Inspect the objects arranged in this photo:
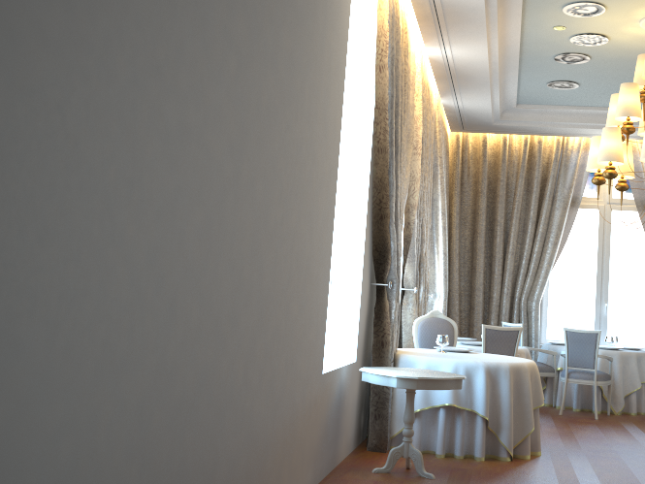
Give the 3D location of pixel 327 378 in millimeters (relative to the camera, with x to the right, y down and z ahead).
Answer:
(38, 972, 6197)

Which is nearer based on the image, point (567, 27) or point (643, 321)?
point (567, 27)

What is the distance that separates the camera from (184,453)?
3498mm

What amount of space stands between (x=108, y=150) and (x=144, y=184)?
0.95 ft

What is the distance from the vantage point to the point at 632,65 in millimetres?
10079

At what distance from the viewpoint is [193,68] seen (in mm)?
3294

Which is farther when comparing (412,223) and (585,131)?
(585,131)

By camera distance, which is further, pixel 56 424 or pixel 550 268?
pixel 550 268

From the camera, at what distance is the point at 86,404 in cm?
266

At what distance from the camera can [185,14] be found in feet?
10.4

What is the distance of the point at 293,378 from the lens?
520cm

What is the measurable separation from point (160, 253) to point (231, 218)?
778mm

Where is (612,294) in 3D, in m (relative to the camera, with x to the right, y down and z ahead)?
(6.70, 1.22, 19.57)

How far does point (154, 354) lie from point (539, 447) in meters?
5.53

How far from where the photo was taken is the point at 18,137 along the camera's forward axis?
2.19 m

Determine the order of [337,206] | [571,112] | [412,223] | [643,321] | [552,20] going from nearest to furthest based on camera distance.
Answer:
[337,206], [552,20], [412,223], [571,112], [643,321]

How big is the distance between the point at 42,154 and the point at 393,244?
5622 mm

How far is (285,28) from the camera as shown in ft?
14.8

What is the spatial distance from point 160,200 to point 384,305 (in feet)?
16.3

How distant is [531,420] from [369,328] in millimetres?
1658

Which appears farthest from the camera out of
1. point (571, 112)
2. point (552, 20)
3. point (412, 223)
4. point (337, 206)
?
point (571, 112)

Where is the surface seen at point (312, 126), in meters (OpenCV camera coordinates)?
(-0.06, -0.71, 5.26)

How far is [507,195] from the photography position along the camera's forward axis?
13667mm
